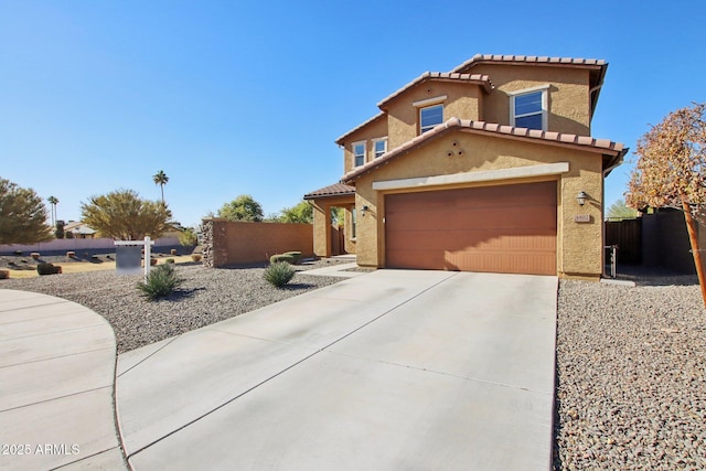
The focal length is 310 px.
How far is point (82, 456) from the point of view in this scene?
256 centimetres

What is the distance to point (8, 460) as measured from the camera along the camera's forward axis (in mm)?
2523

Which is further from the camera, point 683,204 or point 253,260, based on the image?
point 253,260

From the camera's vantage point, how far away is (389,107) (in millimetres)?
14414

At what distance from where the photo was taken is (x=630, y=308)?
614 centimetres

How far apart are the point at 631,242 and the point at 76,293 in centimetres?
2102

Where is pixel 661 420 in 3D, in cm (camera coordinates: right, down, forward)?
(271, 163, 275)

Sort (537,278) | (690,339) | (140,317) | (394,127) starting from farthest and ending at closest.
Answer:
(394,127) > (537,278) > (140,317) > (690,339)

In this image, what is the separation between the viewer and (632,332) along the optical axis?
4.86 meters

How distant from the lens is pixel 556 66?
12086 millimetres

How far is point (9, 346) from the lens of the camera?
510 cm

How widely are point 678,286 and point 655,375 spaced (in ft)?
21.6

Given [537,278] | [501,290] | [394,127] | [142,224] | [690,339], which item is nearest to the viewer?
[690,339]

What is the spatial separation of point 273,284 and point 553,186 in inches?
352

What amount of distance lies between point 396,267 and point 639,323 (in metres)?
7.58

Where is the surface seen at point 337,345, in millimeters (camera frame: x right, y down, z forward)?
(-240, 1655, 4695)

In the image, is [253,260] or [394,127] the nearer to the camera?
[394,127]

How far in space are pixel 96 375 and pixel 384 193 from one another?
9.97 metres

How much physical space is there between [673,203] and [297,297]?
8.00 metres

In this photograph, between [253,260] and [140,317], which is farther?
[253,260]

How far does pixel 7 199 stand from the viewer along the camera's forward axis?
2273 centimetres

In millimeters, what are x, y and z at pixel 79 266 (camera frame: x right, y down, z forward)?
(-22257, 2518, 25516)

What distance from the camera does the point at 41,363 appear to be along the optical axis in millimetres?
4406
